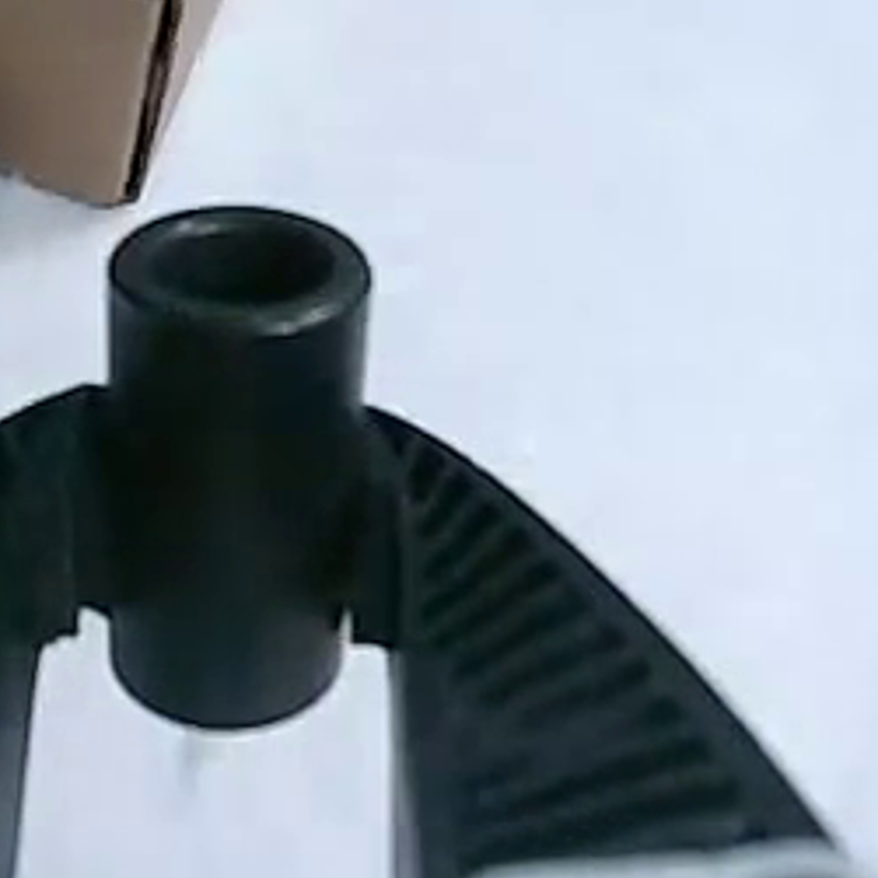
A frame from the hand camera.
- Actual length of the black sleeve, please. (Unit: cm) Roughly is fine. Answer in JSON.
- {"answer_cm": 4}
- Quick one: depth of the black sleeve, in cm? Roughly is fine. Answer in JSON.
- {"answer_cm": 12}
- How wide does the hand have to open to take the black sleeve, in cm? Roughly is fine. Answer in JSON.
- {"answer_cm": 2}
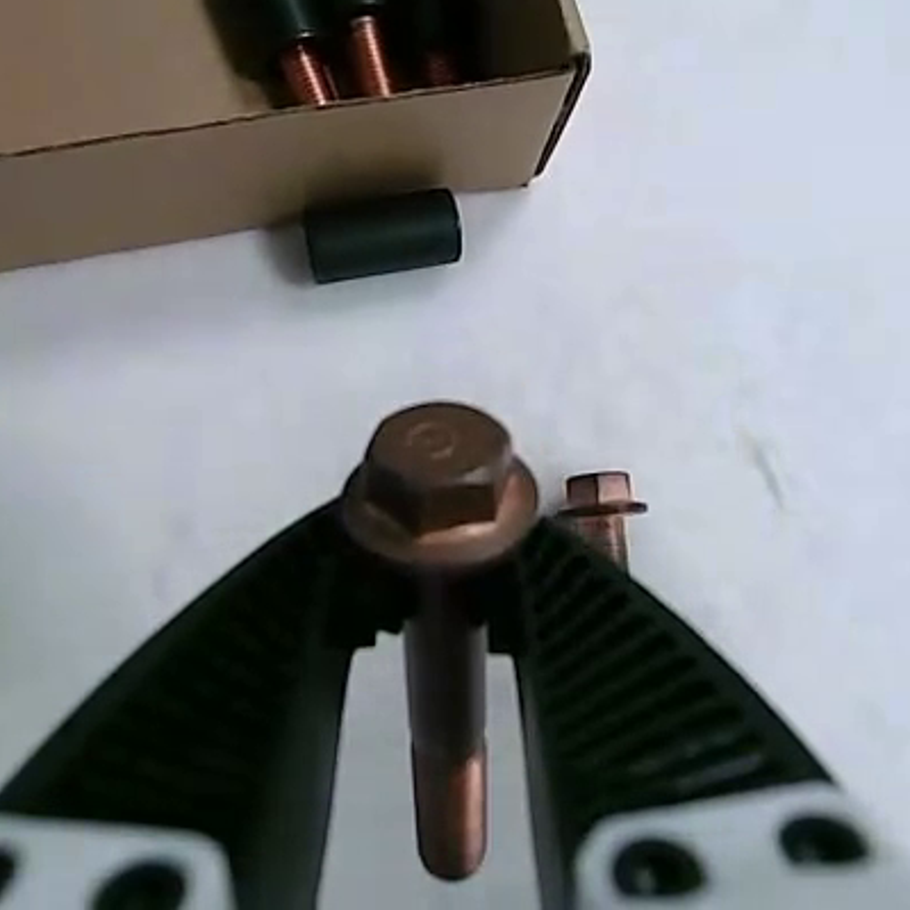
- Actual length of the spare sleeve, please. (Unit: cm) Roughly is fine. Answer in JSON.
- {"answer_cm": 4}
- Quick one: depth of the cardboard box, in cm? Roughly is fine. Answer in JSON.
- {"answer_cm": 27}
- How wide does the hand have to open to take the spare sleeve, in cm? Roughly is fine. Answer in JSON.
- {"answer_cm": 2}
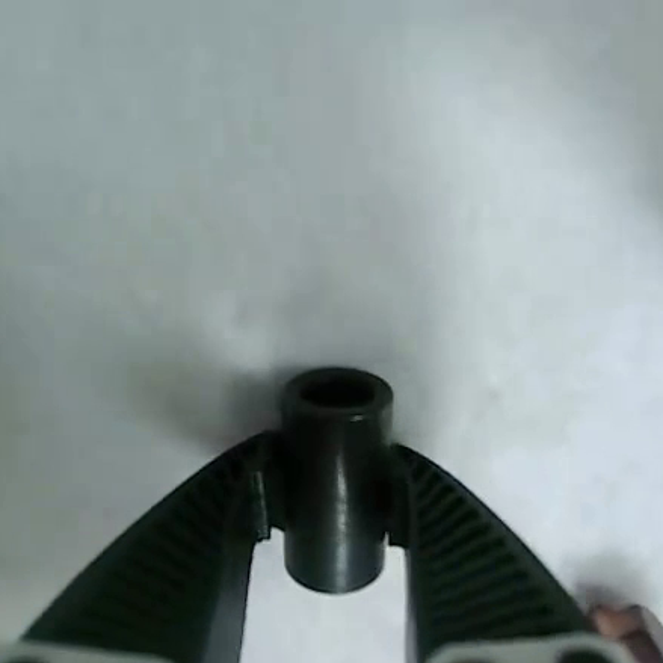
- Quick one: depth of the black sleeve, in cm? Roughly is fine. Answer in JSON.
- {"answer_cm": 12}
